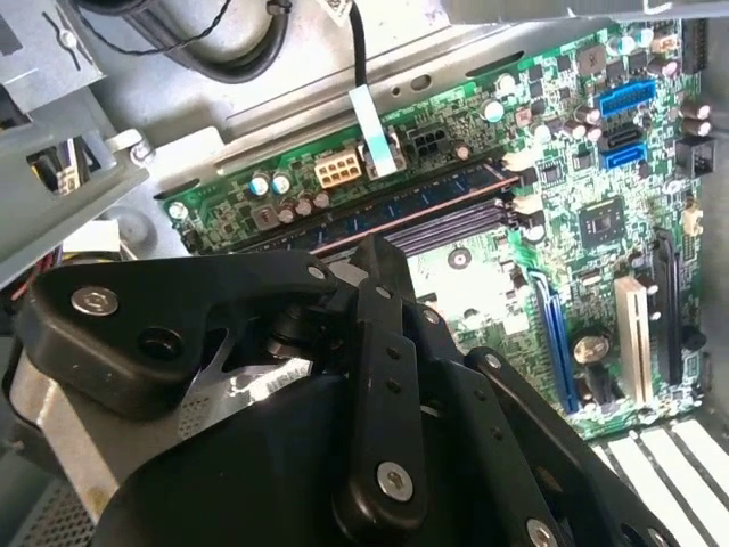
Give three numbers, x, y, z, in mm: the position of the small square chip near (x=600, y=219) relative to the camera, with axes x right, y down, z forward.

(117, -26, 222)

